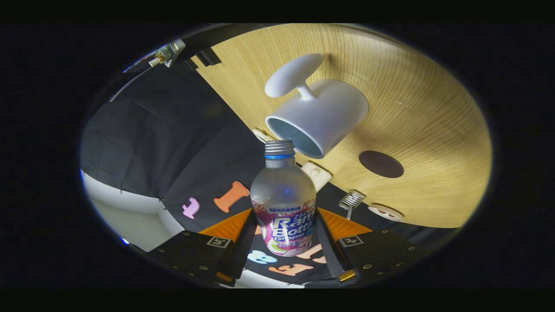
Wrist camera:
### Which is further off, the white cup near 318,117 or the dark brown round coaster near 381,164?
dark brown round coaster

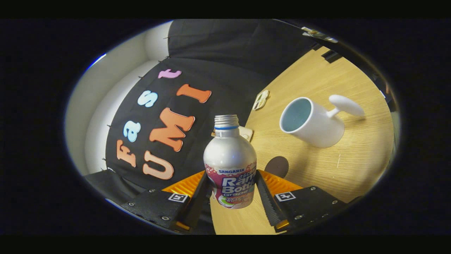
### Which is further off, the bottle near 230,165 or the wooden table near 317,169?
wooden table

